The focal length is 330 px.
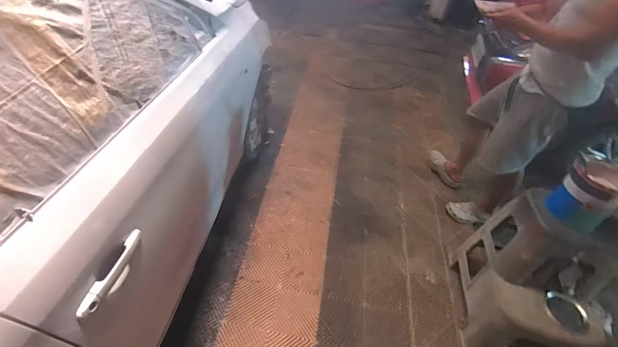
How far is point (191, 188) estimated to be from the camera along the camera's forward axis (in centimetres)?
110.5

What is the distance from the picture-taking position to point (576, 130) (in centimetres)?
176.1

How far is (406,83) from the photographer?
2740 mm

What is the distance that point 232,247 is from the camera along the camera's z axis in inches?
65.34

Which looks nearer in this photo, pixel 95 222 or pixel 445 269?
pixel 95 222

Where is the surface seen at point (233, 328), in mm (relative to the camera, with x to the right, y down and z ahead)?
(-315, 639, 1399)

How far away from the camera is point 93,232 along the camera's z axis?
2.188 ft

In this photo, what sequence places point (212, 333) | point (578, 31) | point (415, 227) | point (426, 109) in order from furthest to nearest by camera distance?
point (426, 109)
point (415, 227)
point (212, 333)
point (578, 31)

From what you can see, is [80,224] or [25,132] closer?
[25,132]

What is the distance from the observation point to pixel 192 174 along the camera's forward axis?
1101 mm

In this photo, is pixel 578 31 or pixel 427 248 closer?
pixel 578 31

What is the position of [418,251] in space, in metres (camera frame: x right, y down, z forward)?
(0.565, 0.401, 1.762)

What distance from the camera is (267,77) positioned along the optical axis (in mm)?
1956

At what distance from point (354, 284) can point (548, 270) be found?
876 millimetres

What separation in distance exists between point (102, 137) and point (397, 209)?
1581 millimetres

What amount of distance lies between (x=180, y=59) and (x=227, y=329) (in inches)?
42.29

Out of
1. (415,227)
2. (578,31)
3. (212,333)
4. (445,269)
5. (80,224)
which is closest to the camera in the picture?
(80,224)

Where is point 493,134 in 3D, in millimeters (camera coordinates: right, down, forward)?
(847, -181, 1540)

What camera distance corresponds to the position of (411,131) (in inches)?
95.03

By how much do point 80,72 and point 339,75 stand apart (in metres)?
2.289

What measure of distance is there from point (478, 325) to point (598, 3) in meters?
1.214

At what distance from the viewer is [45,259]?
1.882 ft

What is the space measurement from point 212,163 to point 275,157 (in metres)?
0.891
